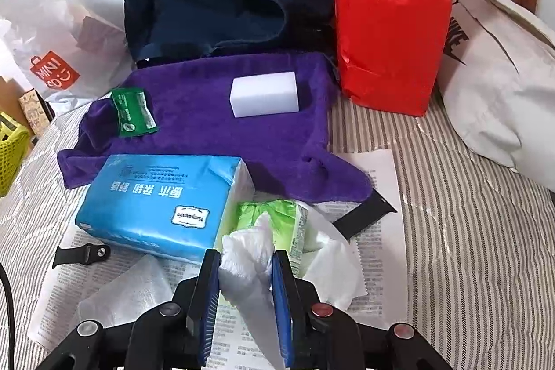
Input: If the blue tissue pack and the white sponge were accidentally swapped, on which side of the white sponge would the blue tissue pack then be, left or right?
Output: Right.
Input: If the box drawn around the green sachet at (x=133, y=112) is expanded until it covers the white sponge too, which vertical edge of the box stays where it was, the left or right one?
Output: Left.
Input: If a ripple spread out evenly in all directions from the camera, which object would it pass first, the blue tissue pack or the crumpled white tissue?
Output: The crumpled white tissue.
Input: Should the camera pan right to bring the blue tissue pack to the centre of the shot?
Output: No.
